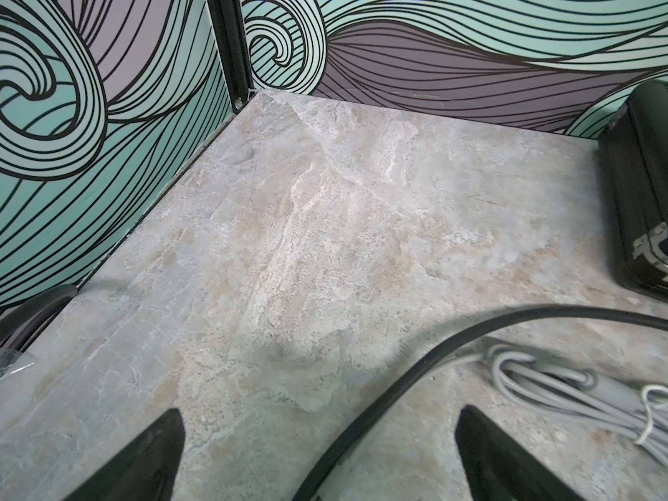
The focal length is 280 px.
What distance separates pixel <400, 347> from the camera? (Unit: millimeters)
184 mm or so.

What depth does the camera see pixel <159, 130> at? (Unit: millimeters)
I'd say 314 mm.

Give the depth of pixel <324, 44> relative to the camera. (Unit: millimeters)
Looks like 375 mm.

